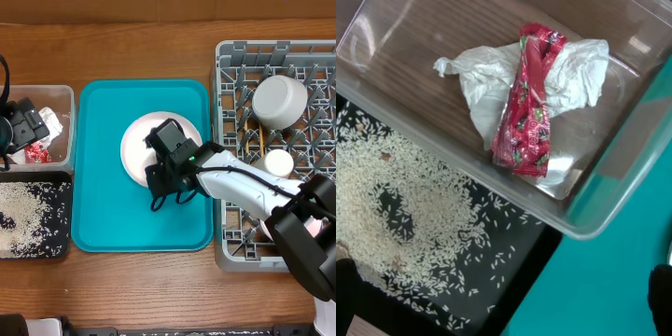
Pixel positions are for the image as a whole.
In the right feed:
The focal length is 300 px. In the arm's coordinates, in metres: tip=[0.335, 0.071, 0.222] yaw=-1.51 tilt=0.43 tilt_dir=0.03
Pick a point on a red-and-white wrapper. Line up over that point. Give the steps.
Red-and-white wrapper: at (528, 104)
Spot straight below the gripper: (501, 195)
Error right in the image ≈ 0.022 m
Error up in the image ≈ 0.086 m
Image right, in the arm's axes = (cos(yaw), sin(yaw)) = (cos(-1.51), sin(-1.51)) = (0.061, -0.998)
Image up, in the arm's axes = (-sin(yaw), cos(yaw)) = (0.998, 0.061)
Move = error right * image right + error up * image up = 0.022 * (0.061, -0.998) + 0.086 * (0.998, 0.061) = (0.087, -0.017) m
New position = tip + move = (0.335, 0.071) + (0.087, -0.017) = (0.422, 0.054) m
Distance to move = sqrt(0.087^2 + (-0.017)^2) = 0.089 m
Already lined up (within 0.02 m)? 0.089 >= 0.02, so no
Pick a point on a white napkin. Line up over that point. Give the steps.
White napkin: at (478, 78)
Spot straight below the gripper: (501, 195)
Error right in the image ≈ -0.021 m
Error up in the image ≈ 0.109 m
Image right, in the arm's axes = (cos(yaw), sin(yaw)) = (cos(-1.51), sin(-1.51)) = (0.061, -0.998)
Image up, in the arm's axes = (-sin(yaw), cos(yaw)) = (0.998, 0.061)
Move = error right * image right + error up * image up = -0.021 * (0.061, -0.998) + 0.109 * (0.998, 0.061) = (0.108, 0.028) m
New position = tip + move = (0.335, 0.071) + (0.108, 0.028) = (0.443, 0.099) m
Distance to move = sqrt(0.108^2 + 0.028^2) = 0.112 m
Already lined up (within 0.02 m)? 0.112 >= 0.02, so no
